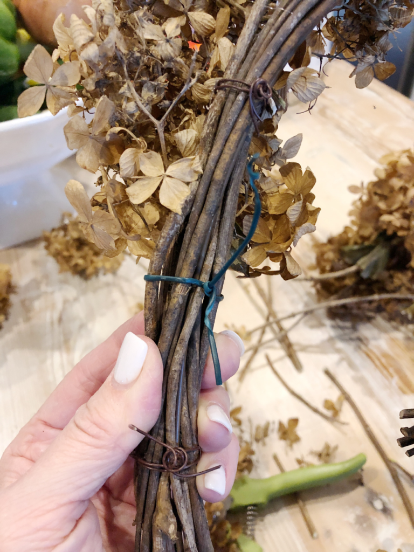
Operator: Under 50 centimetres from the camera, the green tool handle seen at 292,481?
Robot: Yes.
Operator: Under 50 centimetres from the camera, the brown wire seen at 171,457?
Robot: Yes.
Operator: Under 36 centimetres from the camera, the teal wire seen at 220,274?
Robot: Yes.
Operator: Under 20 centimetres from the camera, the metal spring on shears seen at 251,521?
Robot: No.
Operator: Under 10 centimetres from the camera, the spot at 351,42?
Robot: No.
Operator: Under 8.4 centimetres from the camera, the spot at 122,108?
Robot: No.
